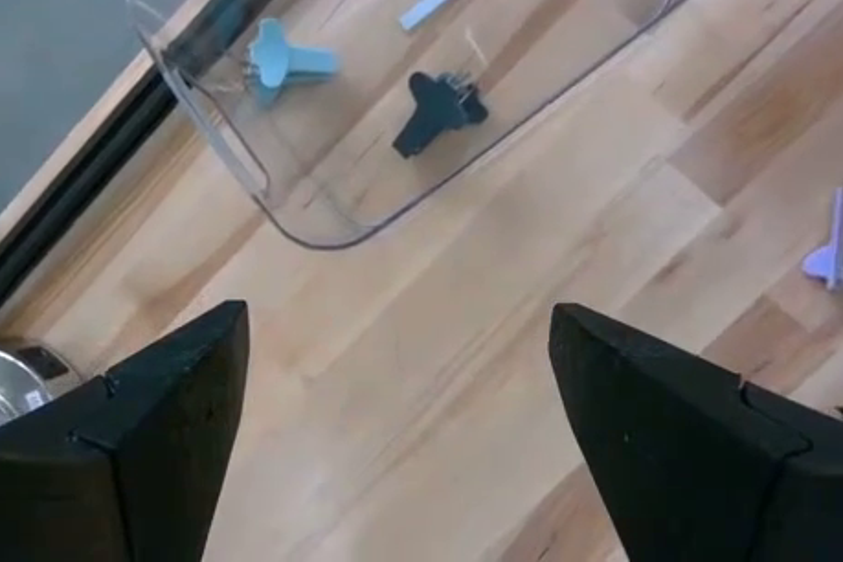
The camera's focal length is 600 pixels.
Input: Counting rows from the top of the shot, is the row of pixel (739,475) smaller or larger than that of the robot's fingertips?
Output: larger
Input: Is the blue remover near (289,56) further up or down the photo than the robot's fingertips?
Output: up
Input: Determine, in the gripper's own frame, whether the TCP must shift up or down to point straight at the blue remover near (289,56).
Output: up
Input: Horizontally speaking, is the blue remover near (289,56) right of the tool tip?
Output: no
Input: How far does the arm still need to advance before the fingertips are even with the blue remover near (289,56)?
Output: 0.247 meters
